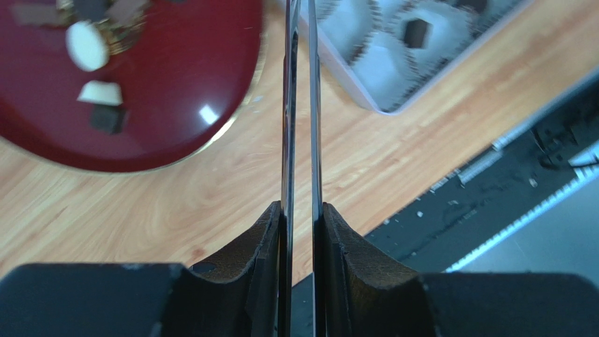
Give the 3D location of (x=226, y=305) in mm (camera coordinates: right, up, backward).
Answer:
(-12, -21, -48)

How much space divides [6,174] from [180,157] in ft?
0.62

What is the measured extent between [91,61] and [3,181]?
0.564ft

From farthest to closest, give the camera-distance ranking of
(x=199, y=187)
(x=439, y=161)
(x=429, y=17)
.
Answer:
(x=439, y=161), (x=199, y=187), (x=429, y=17)

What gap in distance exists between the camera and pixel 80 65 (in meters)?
0.29

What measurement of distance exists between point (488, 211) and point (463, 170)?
0.07 meters

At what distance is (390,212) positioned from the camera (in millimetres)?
380

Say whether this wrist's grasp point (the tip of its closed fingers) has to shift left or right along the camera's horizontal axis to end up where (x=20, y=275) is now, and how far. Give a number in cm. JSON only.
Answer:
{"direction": "left", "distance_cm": 3.1}

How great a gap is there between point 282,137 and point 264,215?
0.720 feet

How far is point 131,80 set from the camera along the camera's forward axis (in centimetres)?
30.1

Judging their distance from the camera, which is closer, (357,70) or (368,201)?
(357,70)

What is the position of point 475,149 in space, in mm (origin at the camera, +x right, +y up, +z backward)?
(209, 27, -366)

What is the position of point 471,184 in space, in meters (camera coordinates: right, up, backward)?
(0.210, -0.016, -0.378)

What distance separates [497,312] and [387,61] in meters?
0.32

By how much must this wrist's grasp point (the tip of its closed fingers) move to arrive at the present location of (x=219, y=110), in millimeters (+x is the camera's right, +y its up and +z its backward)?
(-87, 82, -167)

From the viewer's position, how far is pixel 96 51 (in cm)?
27.3

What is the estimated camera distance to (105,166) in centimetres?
30.8

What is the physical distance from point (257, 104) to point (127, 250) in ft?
0.76

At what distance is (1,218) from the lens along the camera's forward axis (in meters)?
0.33

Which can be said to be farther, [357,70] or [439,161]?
[439,161]

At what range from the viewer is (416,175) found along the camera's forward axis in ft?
1.21

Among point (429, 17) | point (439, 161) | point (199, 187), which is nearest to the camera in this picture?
point (429, 17)

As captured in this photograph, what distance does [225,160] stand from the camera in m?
0.34

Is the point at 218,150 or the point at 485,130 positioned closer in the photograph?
the point at 218,150

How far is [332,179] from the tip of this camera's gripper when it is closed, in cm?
21.2

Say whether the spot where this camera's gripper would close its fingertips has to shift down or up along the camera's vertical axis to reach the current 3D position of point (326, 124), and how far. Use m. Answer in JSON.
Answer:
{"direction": "up", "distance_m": 0.071}

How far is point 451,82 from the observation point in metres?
0.34
